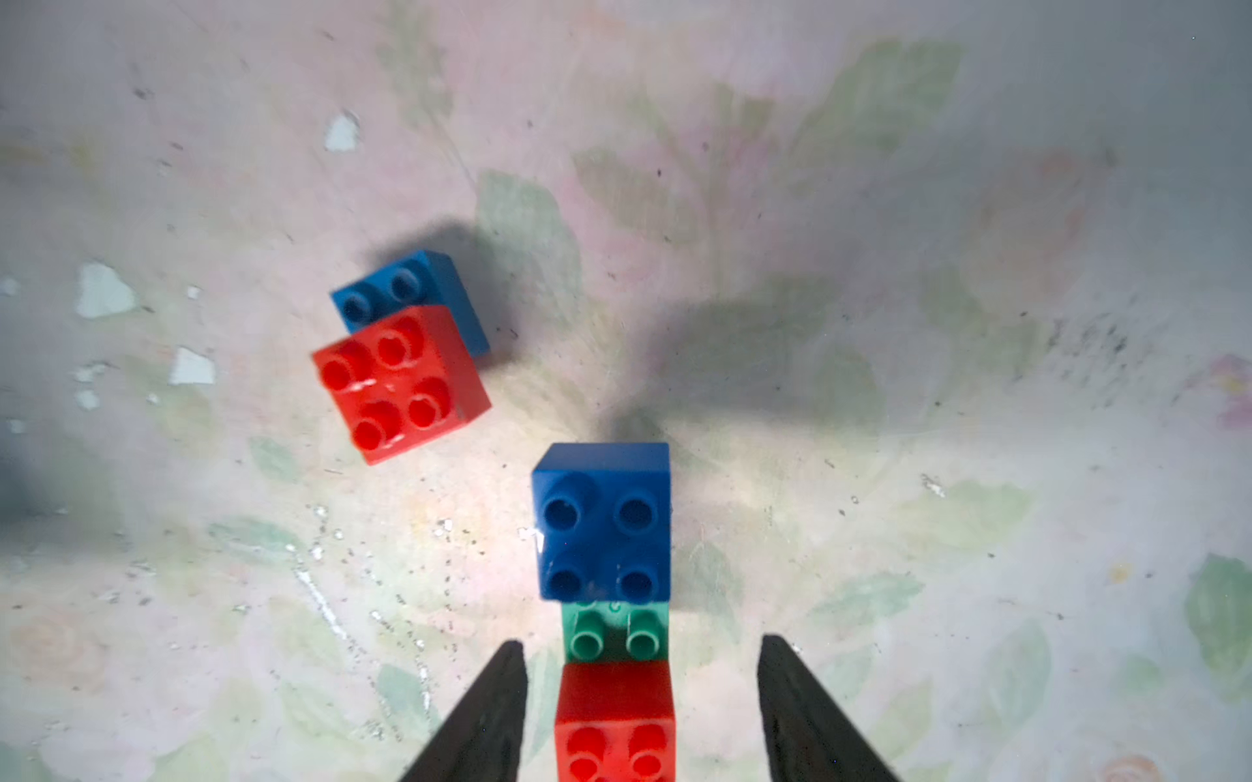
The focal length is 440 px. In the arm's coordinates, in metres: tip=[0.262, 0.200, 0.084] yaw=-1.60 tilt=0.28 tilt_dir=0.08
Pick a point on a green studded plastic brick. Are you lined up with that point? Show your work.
Green studded plastic brick: at (613, 634)
Spot straight below the gripper: (638, 509)
Offset right in the picture ≈ -0.006 m
Offset up in the picture ≈ -0.018 m
Picture right, in the arm's axes = (cos(yaw), sin(yaw)) = (cos(-1.60), sin(-1.60)) = (-0.029, -1.000)
Picture up, in the arm's axes = (-sin(yaw), cos(yaw)) = (1.000, -0.029)
Move = offset right * picture right + offset up * picture up = -0.006 * (-0.029, -1.000) + (-0.018) * (1.000, -0.029) = (-0.018, 0.007) m
New position = tip + move = (0.262, 0.200) + (-0.018, 0.007) = (0.244, 0.207) m
Length of the move = sqrt((-0.018)^2 + 0.007^2) = 0.019 m
Lined up (within 0.02 m)? 0.019 < 0.02, so yes
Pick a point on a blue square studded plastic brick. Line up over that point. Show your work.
Blue square studded plastic brick: at (602, 521)
Spot straight below the gripper: (638, 509)
Offset right in the picture ≈ -0.007 m
Offset up in the picture ≈ 0.025 m, after correcting for the viewing angle (in raw pixels, the point is below the landing spot)
Picture right, in the arm's axes = (cos(yaw), sin(yaw)) = (cos(-1.60), sin(-1.60)) = (-0.029, -1.000)
Picture up, in the arm's axes = (-sin(yaw), cos(yaw)) = (1.000, -0.029)
Move = offset right * picture right + offset up * picture up = -0.007 * (-0.029, -1.000) + 0.025 * (1.000, -0.029) = (0.025, 0.006) m
New position = tip + move = (0.262, 0.200) + (0.025, 0.006) = (0.287, 0.206) m
Length of the move = sqrt(0.025^2 + 0.006^2) = 0.026 m
Lined up to begin with (within 0.02 m)? 0.026 >= 0.02, so no
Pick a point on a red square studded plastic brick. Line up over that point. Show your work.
Red square studded plastic brick: at (615, 717)
Spot straight below the gripper: (638, 509)
Offset right in the picture ≈ -0.004 m
Offset up in the picture ≈ -0.028 m
Picture right, in the arm's axes = (cos(yaw), sin(yaw)) = (cos(-1.60), sin(-1.60)) = (-0.029, -1.000)
Picture up, in the arm's axes = (-sin(yaw), cos(yaw)) = (1.000, -0.029)
Move = offset right * picture right + offset up * picture up = -0.004 * (-0.029, -1.000) + (-0.028) * (1.000, -0.029) = (-0.028, 0.005) m
New position = tip + move = (0.262, 0.200) + (-0.028, 0.005) = (0.234, 0.205) m
Length of the move = sqrt((-0.028)^2 + 0.005^2) = 0.028 m
Lined up to begin with (within 0.02 m)? 0.028 >= 0.02, so no
